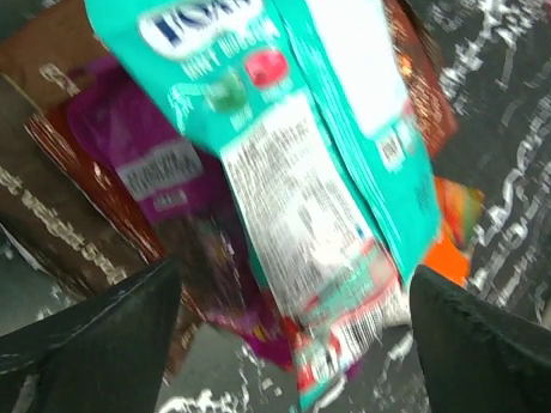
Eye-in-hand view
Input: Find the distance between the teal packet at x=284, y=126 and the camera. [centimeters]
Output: It's 15.0 cm away.
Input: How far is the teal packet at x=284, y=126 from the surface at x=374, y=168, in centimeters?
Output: My estimate is 4.4 cm.
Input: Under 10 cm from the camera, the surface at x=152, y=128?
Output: Nope
